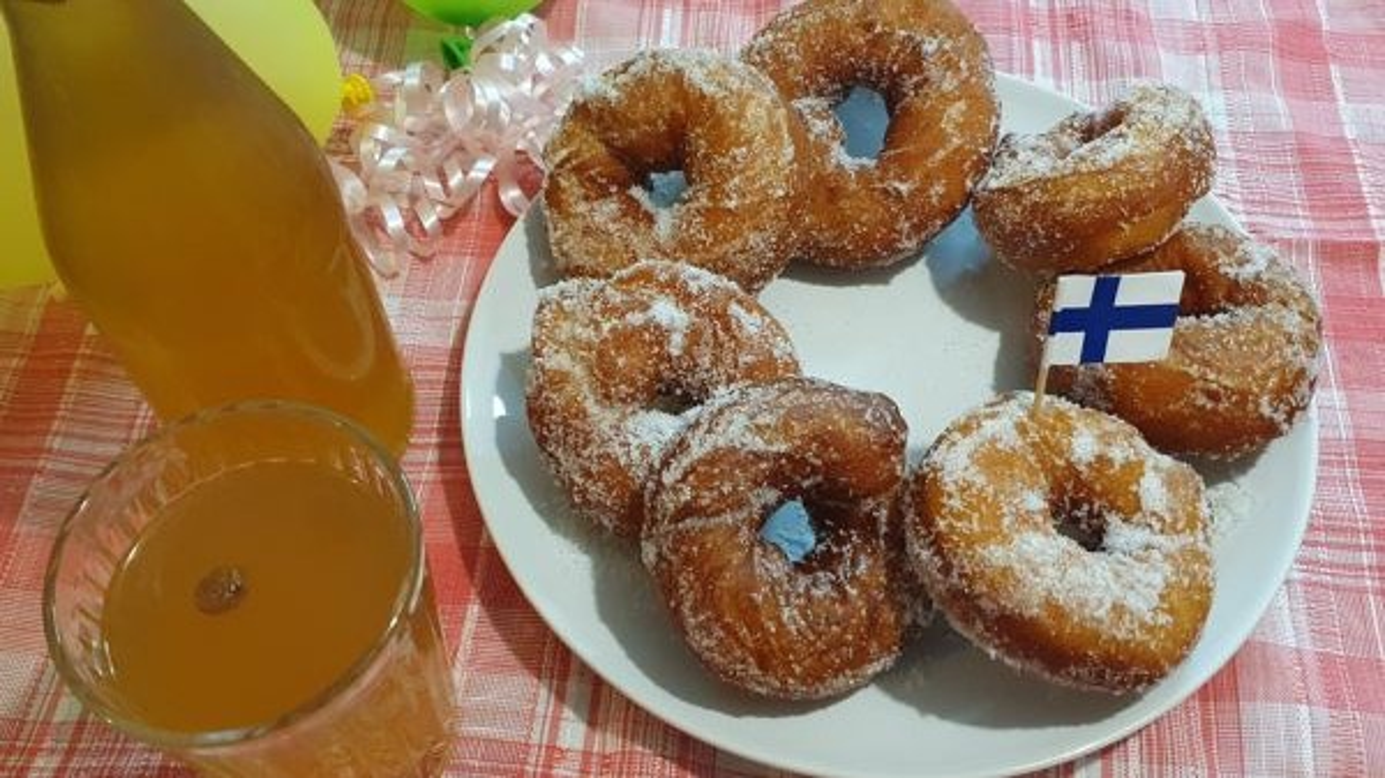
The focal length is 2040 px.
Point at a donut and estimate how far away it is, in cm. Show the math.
Pixel: (751, 573)
Edges: (779, 382), (788, 698)
Apparent span = √((788 - 779)² + (698 - 382)²) = 316 px
Physical span ≈ 8.3 cm
Depth = focal length · physical span / apparent span = 2040 · 8.3 / 316 = 53.6 cm
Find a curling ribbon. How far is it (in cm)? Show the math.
Pixel: (451, 137)
Edges: (352, 229), (562, 45)
Apparent span = √((562 - 352)² + (229 - 45)²) = 279 px
Physical span ≈ 9.7 cm
Depth = focal length · physical span / apparent span = 2040 · 9.7 / 279 = 70.9 cm
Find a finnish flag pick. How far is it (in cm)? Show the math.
Pixel: (1113, 317)
Edges: (1049, 335), (1180, 294)
Apparent span = √((1180 - 1049)² + (335 - 294)²) = 137 px
Physical span ≈ 3.6 cm
Depth = focal length · physical span / apparent span = 2040 · 3.6 / 137 = 53.6 cm
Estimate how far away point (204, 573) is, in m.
0.518
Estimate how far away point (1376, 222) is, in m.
0.689
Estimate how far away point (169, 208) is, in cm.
54.7
